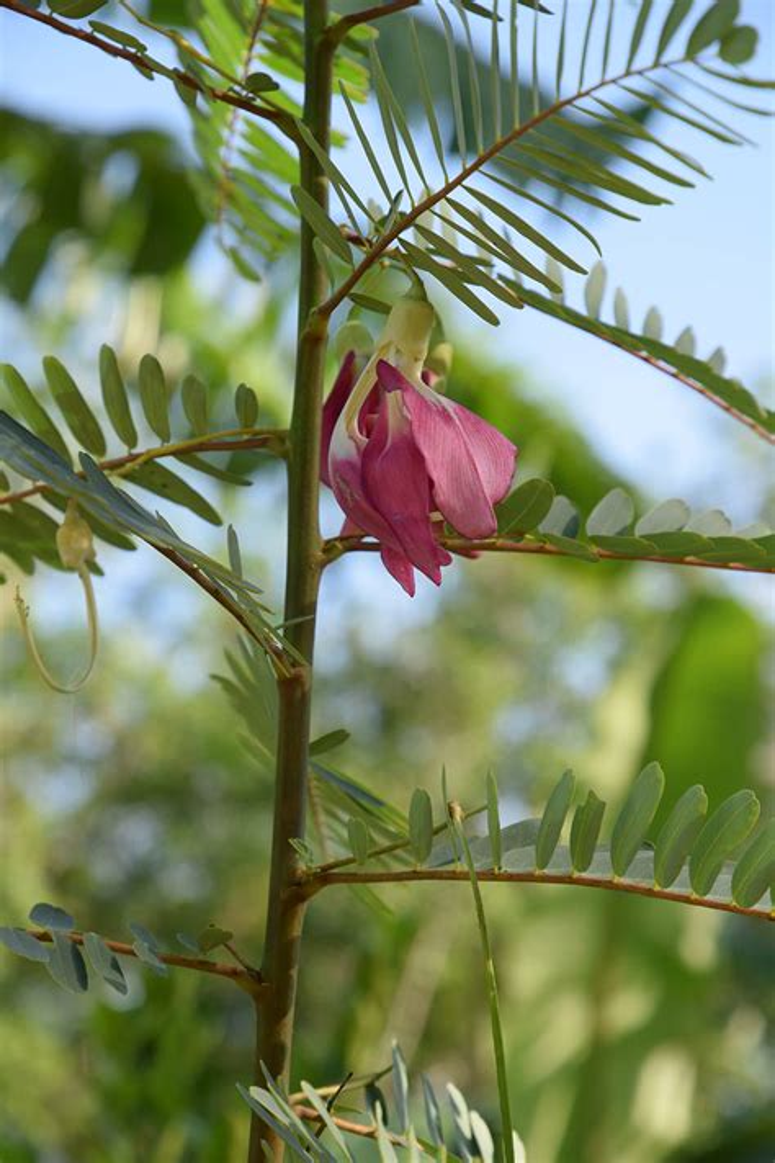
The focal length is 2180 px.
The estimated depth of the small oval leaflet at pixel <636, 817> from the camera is 55.0 cm.
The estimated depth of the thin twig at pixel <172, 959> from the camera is 56.6 cm.
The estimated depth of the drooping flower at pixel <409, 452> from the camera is 55.5 cm.
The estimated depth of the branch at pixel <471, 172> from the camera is 52.7 cm.
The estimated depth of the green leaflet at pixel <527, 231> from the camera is 53.4 cm.
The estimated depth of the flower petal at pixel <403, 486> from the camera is 55.2 cm.
